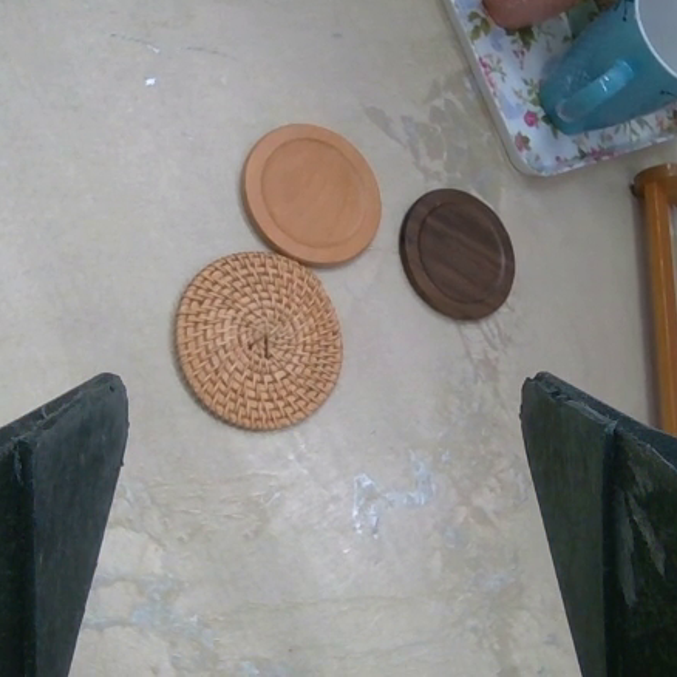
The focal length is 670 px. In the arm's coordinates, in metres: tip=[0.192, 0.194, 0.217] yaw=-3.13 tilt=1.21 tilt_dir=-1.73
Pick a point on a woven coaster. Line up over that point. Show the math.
Woven coaster: at (257, 314)
Going straight down, the gripper lands at: (149, 452)
Error right in the image ≈ 0.053 m
Error up in the image ≈ 0.076 m
Image right, in the arm's axes = (cos(yaw), sin(yaw)) = (cos(-3.13), sin(-3.13)) = (-1.000, -0.012)
Image up, in the arm's axes = (-sin(yaw), cos(yaw)) = (0.012, -1.000)
Move = error right × image right + error up × image up = 0.053 × (-1.000, -0.012) + 0.076 × (0.012, -1.000) = (-0.052, -0.077) m
Target = tip + move = (0.192, 0.194) + (-0.052, -0.077) = (0.140, 0.117) m
Length of the move = √((-0.052)² + (-0.077)²) = 0.093 m
Lined up before the move (within 0.02 m)? 0.093 ≥ 0.02, so no
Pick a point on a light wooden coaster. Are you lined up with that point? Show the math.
Light wooden coaster: at (306, 181)
Going straight down, the gripper lands at: (149, 452)
Error right in the image ≈ 0.081 m
Error up in the image ≈ 0.162 m
Image right, in the arm's axes = (cos(yaw), sin(yaw)) = (cos(-3.13), sin(-3.13)) = (-1.000, -0.012)
Image up, in the arm's axes = (-sin(yaw), cos(yaw)) = (0.012, -1.000)
Move = error right × image right + error up × image up = 0.081 × (-1.000, -0.012) + 0.162 × (0.012, -1.000) = (-0.079, -0.163) m
Target = tip + move = (0.192, 0.194) + (-0.079, -0.163) = (0.113, 0.031) m
Length of the move = √((-0.079)² + (-0.163)²) = 0.181 m
Lined up (within 0.02 m)? 0.181 ≥ 0.02, so no
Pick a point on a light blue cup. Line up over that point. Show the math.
Light blue cup: at (643, 57)
Going straight down, the gripper lands at: (149, 452)
Error right in the image ≈ 0.269 m
Error up in the image ≈ 0.245 m
Image right, in the arm's axes = (cos(yaw), sin(yaw)) = (cos(-3.13), sin(-3.13)) = (-1.000, -0.012)
Image up, in the arm's axes = (-sin(yaw), cos(yaw)) = (0.012, -1.000)
Move = error right × image right + error up × image up = 0.269 × (-1.000, -0.012) + 0.245 × (0.012, -1.000) = (-0.266, -0.248) m
Target = tip + move = (0.192, 0.194) + (-0.266, -0.248) = (-0.074, -0.054) m
Length of the move = √((-0.266)² + (-0.248)²) = 0.364 m
Lined up before the move (within 0.02 m)? 0.364 ≥ 0.02, so no
